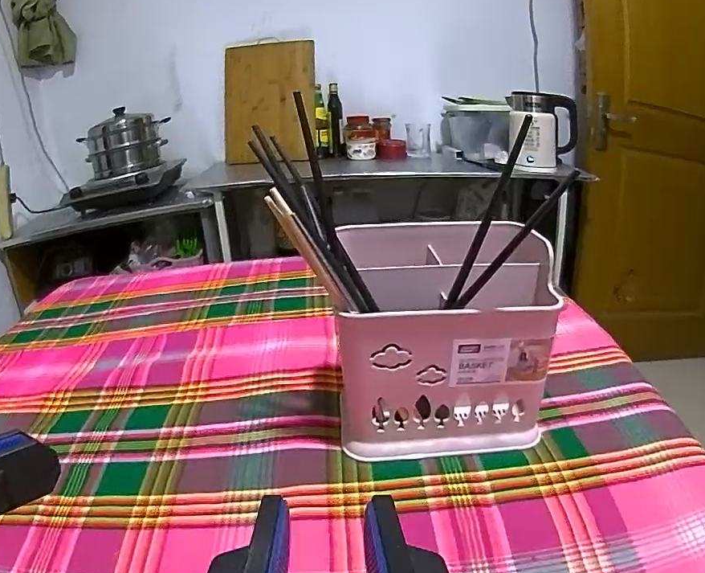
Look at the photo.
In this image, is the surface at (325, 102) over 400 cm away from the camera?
no
